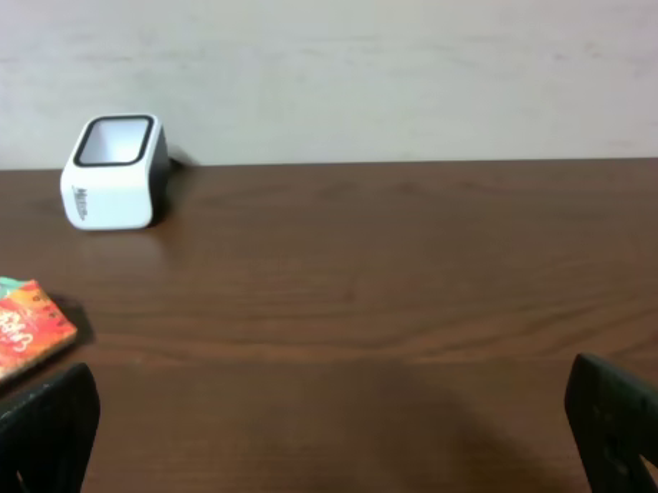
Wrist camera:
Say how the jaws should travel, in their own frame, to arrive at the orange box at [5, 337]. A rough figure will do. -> left: 21 cm; down: 12 cm; forward: 17 cm
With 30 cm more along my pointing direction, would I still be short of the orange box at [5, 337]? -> no
